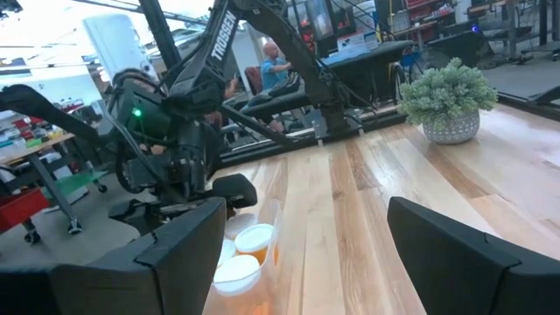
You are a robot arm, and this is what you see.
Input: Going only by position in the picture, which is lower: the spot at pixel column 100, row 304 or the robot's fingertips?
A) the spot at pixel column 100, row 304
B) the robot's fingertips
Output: A
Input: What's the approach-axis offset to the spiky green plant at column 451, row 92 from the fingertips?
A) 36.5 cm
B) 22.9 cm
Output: A
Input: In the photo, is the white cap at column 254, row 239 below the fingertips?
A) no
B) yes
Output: B
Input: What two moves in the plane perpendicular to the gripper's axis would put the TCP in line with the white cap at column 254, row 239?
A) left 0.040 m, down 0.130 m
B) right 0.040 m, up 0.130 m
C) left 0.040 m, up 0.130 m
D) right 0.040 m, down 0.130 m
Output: A
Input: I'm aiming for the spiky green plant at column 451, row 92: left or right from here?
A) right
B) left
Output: A
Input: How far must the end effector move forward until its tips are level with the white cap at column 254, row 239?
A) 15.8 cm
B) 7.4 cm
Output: A
